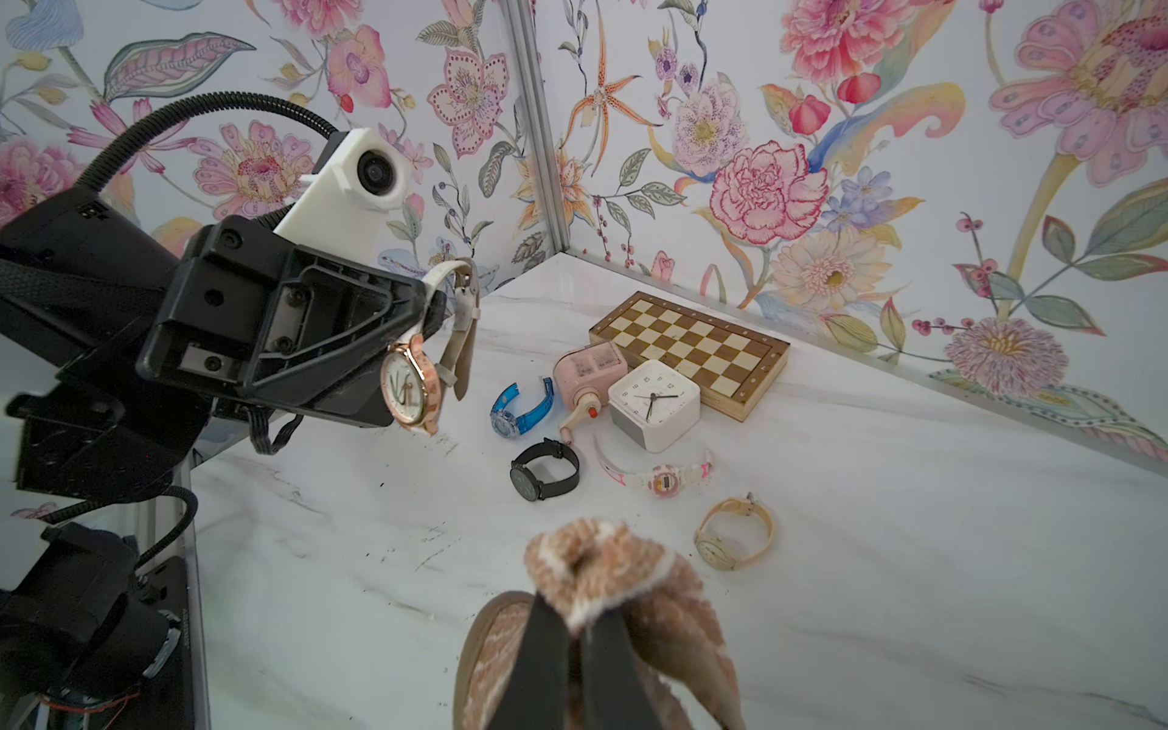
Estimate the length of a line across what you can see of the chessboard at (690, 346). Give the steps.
Real size ≈ 24.8 cm
Endpoints: (613, 309), (769, 384)
Size in the image = √((769 − 613)² + (384 − 309)²) = 173 px
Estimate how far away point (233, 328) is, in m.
0.166
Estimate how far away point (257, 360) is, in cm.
16.2
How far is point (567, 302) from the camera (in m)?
0.737
